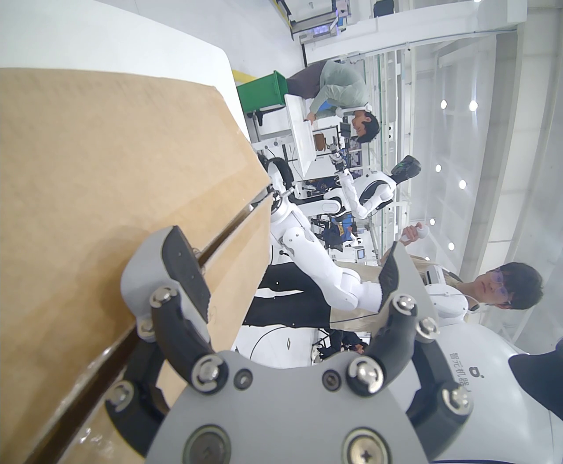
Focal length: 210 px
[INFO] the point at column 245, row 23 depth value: 222.5 cm
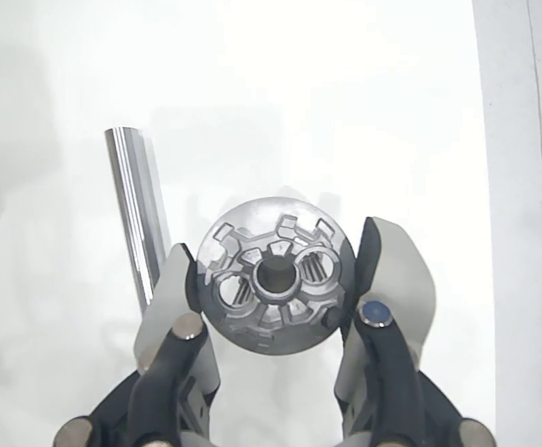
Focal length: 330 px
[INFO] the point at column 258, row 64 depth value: 16.9 cm
